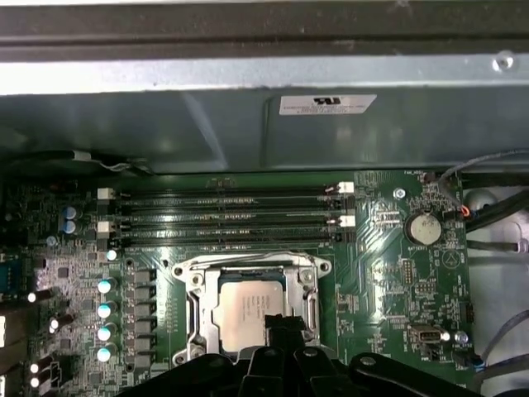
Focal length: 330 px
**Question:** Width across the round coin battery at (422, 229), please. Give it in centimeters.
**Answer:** approx. 2.3cm

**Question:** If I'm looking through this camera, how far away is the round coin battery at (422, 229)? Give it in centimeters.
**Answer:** approx. 20.9cm

